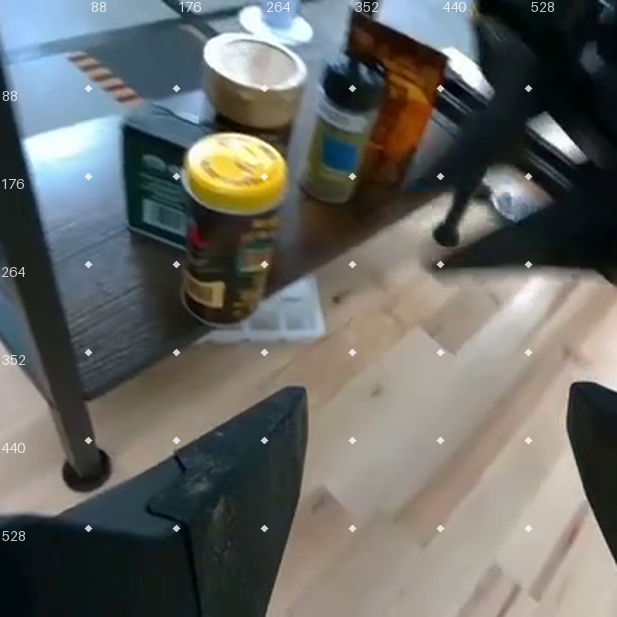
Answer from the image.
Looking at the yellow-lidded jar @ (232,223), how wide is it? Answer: 4.6 cm
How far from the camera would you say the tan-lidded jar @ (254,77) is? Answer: 31.7 cm
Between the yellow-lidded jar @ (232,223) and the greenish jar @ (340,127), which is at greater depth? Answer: the greenish jar
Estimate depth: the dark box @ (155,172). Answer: 32.8 cm
